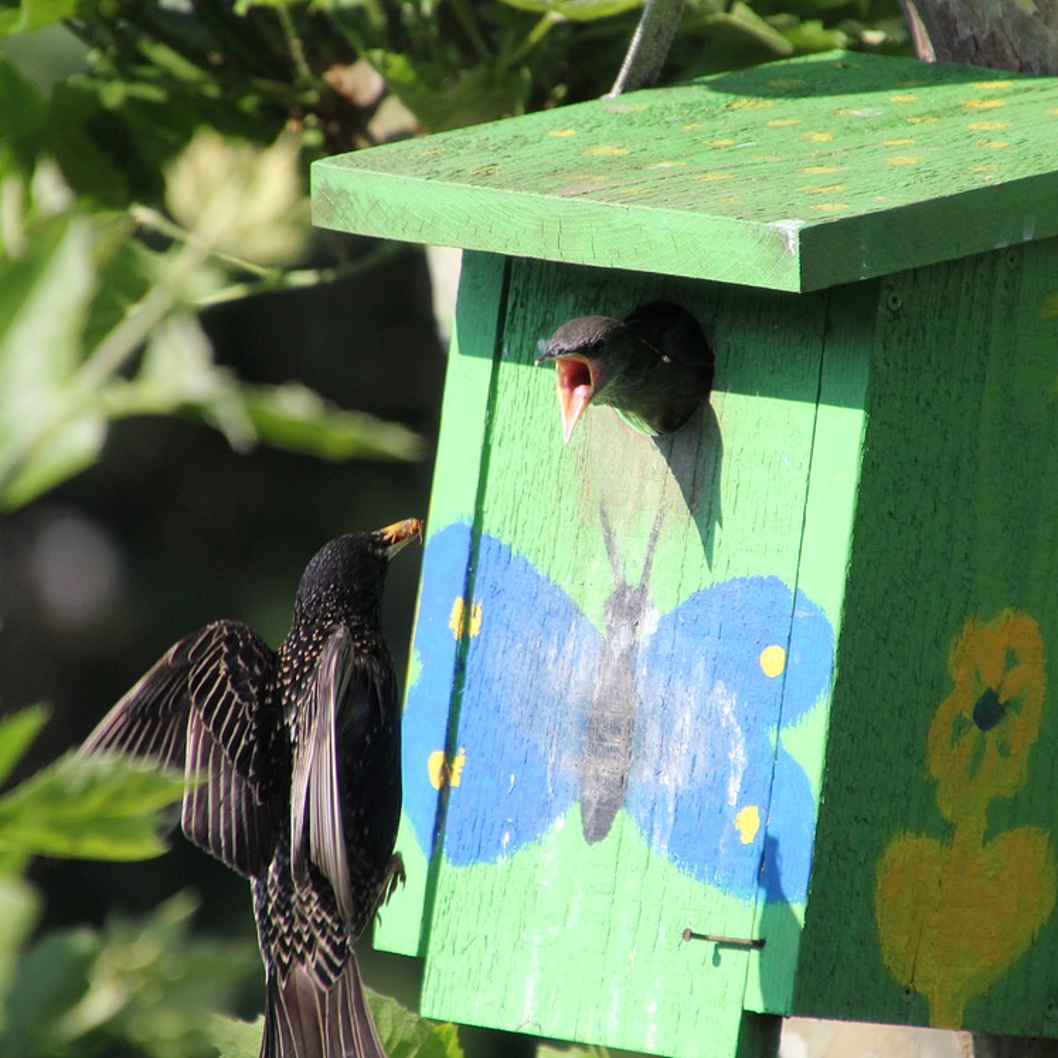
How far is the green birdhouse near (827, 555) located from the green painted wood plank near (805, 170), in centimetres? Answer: Approx. 11.8cm.
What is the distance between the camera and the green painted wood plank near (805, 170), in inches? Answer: Approx. 36.5in.
